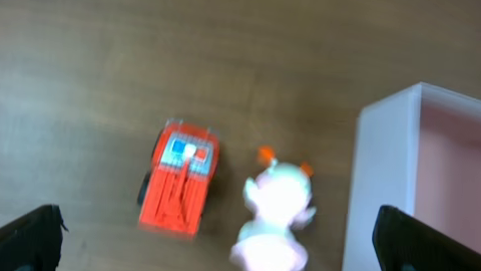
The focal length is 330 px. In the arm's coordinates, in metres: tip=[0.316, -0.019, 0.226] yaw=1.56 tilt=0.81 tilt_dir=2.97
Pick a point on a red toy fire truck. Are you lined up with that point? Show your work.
Red toy fire truck: at (171, 199)
Spot straight below the gripper: (181, 220)
Gap right in the image ≈ -0.008 m
Gap up in the image ≈ 0.016 m
Image right, in the arm's axes = (cos(yaw), sin(yaw)) = (cos(1.56), sin(1.56)) = (0.011, 1.000)
Image up, in the arm's axes = (-sin(yaw), cos(yaw)) = (-1.000, 0.011)
Move = gap right × image right + gap up × image up = -0.008 × (0.011, 1.000) + 0.016 × (-1.000, 0.011) = (-0.016, -0.008) m
New position = tip + move = (0.316, -0.019) + (-0.016, -0.008) = (0.300, -0.027) m
Length of the move = √((-0.016)² + (-0.008)²) = 0.018 m
Lined up (within 0.02 m)? 0.018 < 0.02, so yes
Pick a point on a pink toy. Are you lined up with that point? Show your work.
Pink toy: at (272, 257)
Spot straight below the gripper: (181, 220)
Gap right in the image ≈ 0.078 m
Gap up in the image ≈ -0.029 m
Image right, in the arm's axes = (cos(yaw), sin(yaw)) = (cos(1.56), sin(1.56)) = (0.011, 1.000)
Image up, in the arm's axes = (-sin(yaw), cos(yaw)) = (-1.000, 0.011)
Move = gap right × image right + gap up × image up = 0.078 × (0.011, 1.000) + (-0.029) × (-1.000, 0.011) = (0.030, 0.078) m
New position = tip + move = (0.316, -0.019) + (0.030, 0.078) = (0.346, 0.059) m
Length of the move = √(0.030² + 0.078²) = 0.084 m
Lined up (within 0.02 m)? 0.084 ≥ 0.02, so no
